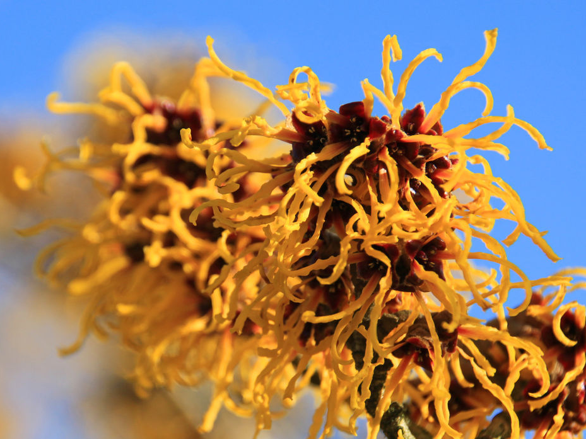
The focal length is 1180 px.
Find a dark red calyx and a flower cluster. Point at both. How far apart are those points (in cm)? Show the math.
Dark red calyx: at (405, 262), depth ≈ 10.3 cm
Flower cluster: at (152, 235), depth ≈ 14.3 cm
Difference across the image ≈ 2.4 cm
Depth difference = 14.3 − 10.3 = 4.0 cm
Straight-line distance = √(difference across the image² + depth difference²) = √(2.4² + 4.0²) = 4.7 cm
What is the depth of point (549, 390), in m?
0.112
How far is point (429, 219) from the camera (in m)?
0.101
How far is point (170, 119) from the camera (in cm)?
14.5
